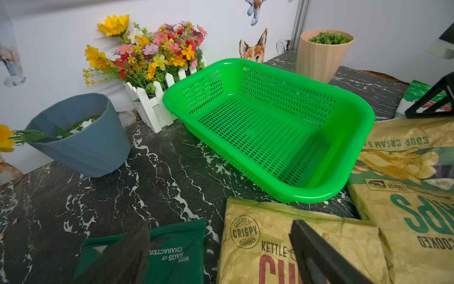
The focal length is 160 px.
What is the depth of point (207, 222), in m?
0.271
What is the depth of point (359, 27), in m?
0.565
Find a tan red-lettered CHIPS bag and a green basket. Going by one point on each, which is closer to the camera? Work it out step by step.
Tan red-lettered CHIPS bag: pixel (255, 245), depth ≈ 23.0 cm
Green basket: pixel (307, 194), depth ≈ 19.2 cm
Compare the depths: 19.2 < 23.0
Closer: green basket
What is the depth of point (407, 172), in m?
0.291
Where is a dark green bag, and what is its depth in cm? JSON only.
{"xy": [176, 251], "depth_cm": 22.9}
